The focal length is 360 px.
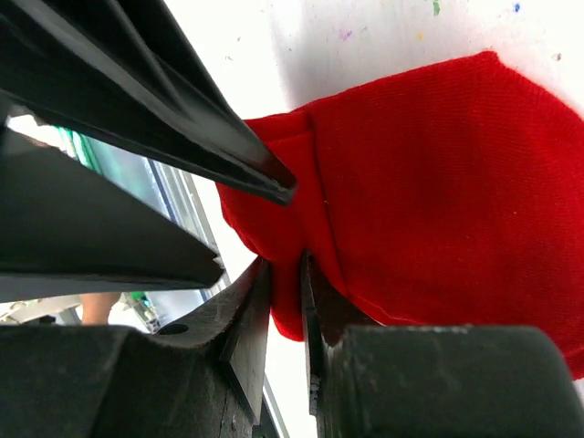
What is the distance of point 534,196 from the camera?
0.082m

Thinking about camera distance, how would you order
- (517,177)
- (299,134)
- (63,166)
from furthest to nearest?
(299,134), (63,166), (517,177)

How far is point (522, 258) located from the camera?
0.294 feet

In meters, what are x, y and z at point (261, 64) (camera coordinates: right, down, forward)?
(-0.016, -0.065, 0.152)

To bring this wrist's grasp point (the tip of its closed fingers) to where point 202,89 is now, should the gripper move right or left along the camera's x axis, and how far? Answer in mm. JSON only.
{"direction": "left", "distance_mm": 21}

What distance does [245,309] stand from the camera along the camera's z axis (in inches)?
3.51

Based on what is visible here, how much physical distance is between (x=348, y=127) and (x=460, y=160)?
0.039 metres

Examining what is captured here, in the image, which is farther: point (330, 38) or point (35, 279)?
point (330, 38)

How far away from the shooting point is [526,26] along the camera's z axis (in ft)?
0.245

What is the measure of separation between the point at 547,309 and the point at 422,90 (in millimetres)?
64

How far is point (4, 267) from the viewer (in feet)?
0.241

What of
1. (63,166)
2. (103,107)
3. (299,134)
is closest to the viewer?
(103,107)

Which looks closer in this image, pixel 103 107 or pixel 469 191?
pixel 103 107

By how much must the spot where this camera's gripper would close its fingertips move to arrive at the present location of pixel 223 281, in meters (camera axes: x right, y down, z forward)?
(-0.060, 0.036, 0.156)

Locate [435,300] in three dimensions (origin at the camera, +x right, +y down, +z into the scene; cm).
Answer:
(4.5, 2.7, 11.7)

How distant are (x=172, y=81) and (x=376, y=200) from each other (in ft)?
0.235

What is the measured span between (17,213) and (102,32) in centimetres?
4.7

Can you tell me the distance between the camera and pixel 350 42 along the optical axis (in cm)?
11.2

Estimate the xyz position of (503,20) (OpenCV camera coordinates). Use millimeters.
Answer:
(45, -43, 77)

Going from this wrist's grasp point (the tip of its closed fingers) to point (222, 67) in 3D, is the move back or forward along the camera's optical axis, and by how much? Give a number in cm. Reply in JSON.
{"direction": "forward", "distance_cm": 2.9}

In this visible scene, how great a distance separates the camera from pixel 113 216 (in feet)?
0.339

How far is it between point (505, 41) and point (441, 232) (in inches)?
2.04

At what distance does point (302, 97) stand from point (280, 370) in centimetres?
21.3

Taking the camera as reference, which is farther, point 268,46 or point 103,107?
point 268,46

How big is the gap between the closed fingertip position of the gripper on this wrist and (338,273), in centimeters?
2.2

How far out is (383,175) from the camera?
115 mm

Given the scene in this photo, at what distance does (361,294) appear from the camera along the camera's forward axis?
141 millimetres
